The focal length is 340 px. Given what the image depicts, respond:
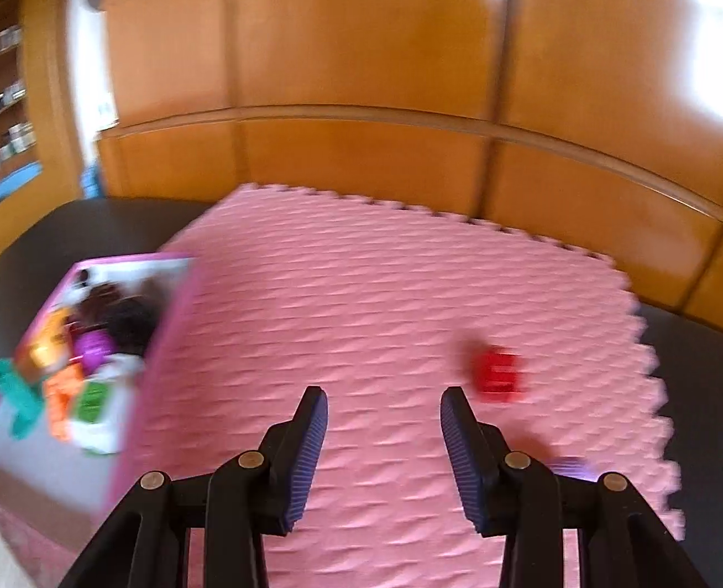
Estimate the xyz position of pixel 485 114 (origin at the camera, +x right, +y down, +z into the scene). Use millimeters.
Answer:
(143, -215, 345)

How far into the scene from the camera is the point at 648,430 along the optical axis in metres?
0.192

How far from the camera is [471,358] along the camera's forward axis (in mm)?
262

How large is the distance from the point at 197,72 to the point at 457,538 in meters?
0.652

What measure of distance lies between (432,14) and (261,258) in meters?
0.345

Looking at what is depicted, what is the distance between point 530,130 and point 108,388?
0.480 metres

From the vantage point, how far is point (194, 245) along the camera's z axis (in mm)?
380

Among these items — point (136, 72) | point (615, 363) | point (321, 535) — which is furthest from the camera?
point (136, 72)

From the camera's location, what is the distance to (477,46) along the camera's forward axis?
0.296m

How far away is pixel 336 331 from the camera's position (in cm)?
28.3

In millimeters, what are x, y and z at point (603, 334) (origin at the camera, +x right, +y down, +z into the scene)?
(242, 40, 276)

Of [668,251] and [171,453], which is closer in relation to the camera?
[171,453]

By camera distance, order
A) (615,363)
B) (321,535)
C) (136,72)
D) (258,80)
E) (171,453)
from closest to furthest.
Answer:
(321,535)
(171,453)
(615,363)
(258,80)
(136,72)

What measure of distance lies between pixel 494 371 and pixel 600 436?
0.106 metres

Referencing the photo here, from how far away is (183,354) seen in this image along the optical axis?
0.257m

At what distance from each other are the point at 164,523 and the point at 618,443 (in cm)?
28.6

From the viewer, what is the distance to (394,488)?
184mm

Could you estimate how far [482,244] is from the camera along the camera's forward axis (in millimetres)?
387

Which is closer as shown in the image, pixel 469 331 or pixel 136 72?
pixel 469 331

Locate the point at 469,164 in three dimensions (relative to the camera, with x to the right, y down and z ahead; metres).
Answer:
(0.134, -0.166, 0.394)

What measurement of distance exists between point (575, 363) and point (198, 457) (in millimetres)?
310

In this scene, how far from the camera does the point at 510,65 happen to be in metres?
0.296

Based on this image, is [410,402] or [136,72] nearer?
[410,402]
